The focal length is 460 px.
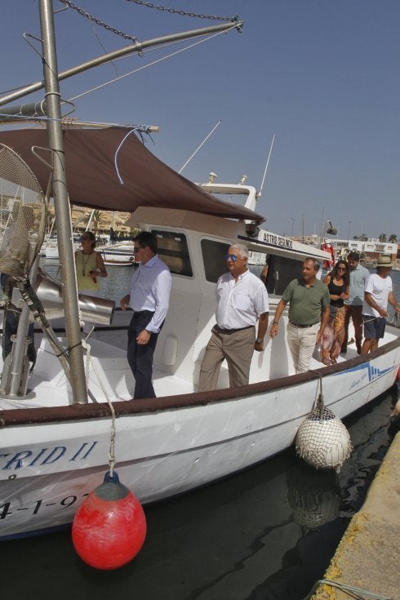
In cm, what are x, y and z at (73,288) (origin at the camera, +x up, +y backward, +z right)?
(8, -339, -93)

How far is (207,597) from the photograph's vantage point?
3.44 m

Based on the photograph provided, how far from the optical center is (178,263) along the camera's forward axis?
5277mm

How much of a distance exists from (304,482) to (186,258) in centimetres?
284

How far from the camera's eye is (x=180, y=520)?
4211 millimetres

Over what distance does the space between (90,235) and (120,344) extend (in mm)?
1548

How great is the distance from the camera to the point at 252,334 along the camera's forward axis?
4.62 metres

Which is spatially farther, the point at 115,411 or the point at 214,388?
the point at 214,388

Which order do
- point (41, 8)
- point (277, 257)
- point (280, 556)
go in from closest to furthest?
point (41, 8)
point (280, 556)
point (277, 257)

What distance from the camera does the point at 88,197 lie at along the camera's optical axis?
5.73 meters

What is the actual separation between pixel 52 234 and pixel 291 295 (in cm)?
304

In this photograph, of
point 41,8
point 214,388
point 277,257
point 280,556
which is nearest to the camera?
point 41,8

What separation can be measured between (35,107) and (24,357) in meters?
1.92

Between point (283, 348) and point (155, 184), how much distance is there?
2.77m

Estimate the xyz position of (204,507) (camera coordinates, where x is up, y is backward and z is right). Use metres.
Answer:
(-1.98, -4.44, 0.04)

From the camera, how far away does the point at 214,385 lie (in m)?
4.73

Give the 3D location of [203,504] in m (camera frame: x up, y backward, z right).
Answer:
(-1.97, -4.47, 0.04)

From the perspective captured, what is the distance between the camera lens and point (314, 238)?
9.72m

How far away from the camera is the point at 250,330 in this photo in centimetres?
461

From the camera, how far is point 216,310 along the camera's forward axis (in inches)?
184

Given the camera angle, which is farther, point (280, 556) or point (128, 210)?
point (128, 210)

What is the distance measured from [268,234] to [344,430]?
2388 mm

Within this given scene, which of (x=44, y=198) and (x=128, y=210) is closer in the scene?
(x=44, y=198)
